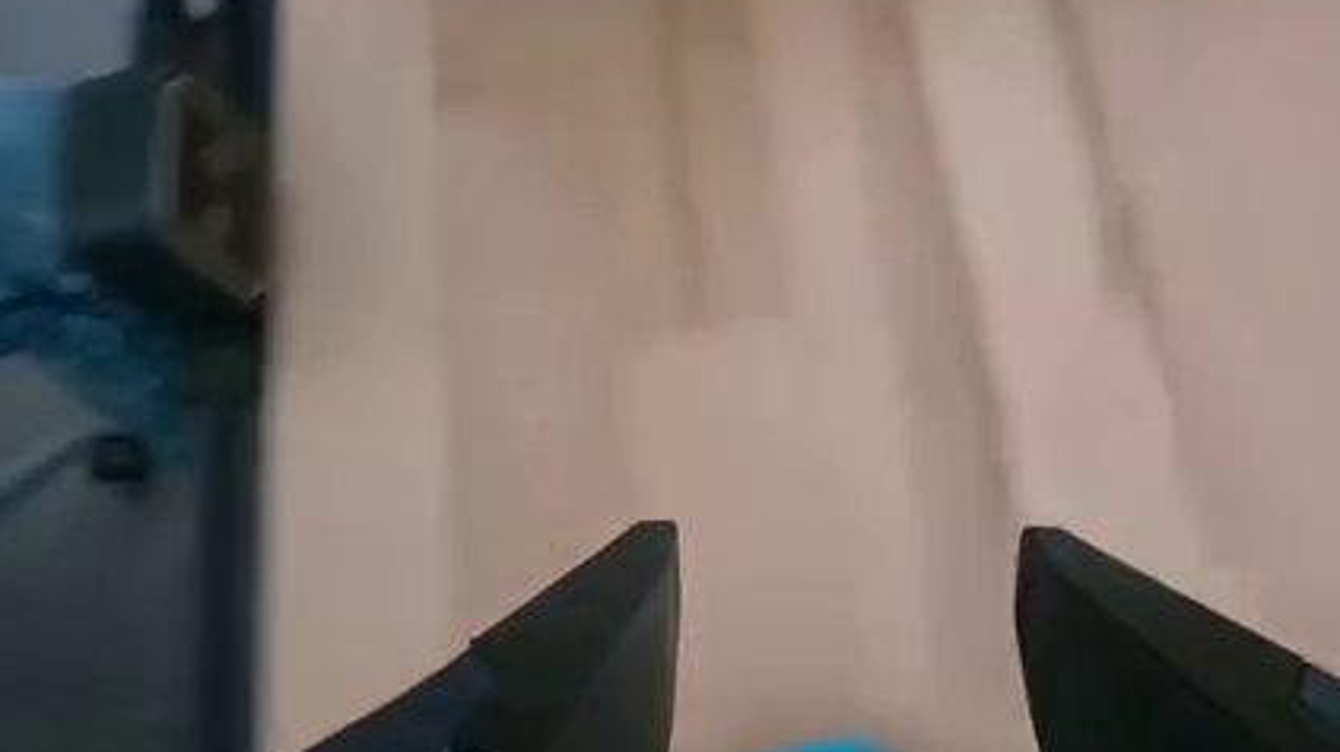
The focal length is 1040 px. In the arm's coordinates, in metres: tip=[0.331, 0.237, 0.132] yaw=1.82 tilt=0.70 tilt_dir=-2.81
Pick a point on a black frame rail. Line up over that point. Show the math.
Black frame rail: at (214, 283)
Where the gripper would land: (845, 660)
Error right in the image ≈ -0.151 m
Error up in the image ≈ 0.085 m
Image right, in the arm's axes = (cos(yaw), sin(yaw)) = (cos(1.82), sin(1.82)) = (-0.247, 0.969)
Image up, in the arm's axes = (-sin(yaw), cos(yaw)) = (-0.969, -0.247)
Move = error right × image right + error up × image up = -0.151 × (-0.247, 0.969) + 0.085 × (-0.969, -0.247) = (-0.045, -0.167) m
Target = tip + move = (0.331, 0.237) + (-0.045, -0.167) = (0.286, 0.070) m
Length of the move = √((-0.045)² + (-0.167)²) = 0.173 m
Lined up before moving (within 0.02 m)? 0.173 ≥ 0.02, so no
